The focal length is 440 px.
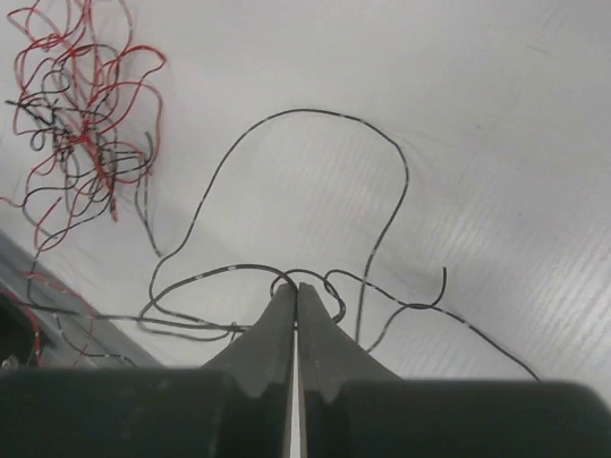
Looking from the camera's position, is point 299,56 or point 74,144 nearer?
point 299,56

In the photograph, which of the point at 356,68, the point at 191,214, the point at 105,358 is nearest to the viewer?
the point at 356,68

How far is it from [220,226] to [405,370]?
0.15 metres

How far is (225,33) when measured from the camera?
0.30m

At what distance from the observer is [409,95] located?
9.59 inches

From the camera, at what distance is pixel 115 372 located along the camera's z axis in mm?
34

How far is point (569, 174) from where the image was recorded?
211 mm

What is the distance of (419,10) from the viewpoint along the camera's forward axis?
0.800 ft

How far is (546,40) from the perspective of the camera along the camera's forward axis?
218 mm

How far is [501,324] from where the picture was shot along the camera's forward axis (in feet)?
0.72

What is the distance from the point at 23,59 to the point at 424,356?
411 millimetres

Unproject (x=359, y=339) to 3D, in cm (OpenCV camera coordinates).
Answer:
(3.1, 6.3, 24.9)

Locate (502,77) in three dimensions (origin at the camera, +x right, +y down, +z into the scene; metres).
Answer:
(0.099, -0.076, 0.225)

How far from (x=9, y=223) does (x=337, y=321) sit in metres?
0.32

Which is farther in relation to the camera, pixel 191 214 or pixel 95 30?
pixel 95 30

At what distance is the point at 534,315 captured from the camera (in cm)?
21.3

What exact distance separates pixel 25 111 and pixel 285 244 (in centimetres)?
28.3

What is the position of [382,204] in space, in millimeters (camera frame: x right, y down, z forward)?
(43, -13, 247)

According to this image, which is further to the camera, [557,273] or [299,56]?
[299,56]

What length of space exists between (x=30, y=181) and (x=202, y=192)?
0.19m

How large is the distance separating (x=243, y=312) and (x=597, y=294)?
193mm

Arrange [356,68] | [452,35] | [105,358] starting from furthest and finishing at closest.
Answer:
1. [105,358]
2. [356,68]
3. [452,35]

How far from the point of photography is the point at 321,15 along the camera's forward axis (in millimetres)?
268
